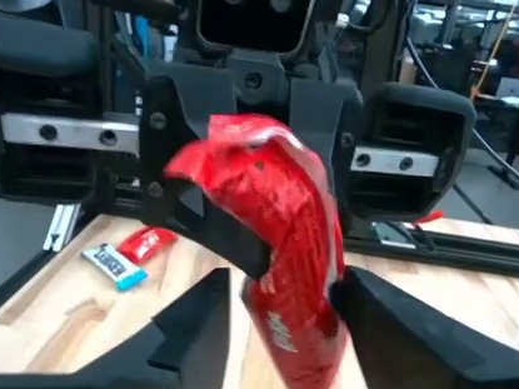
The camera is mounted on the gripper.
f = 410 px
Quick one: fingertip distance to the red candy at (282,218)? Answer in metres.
0.033
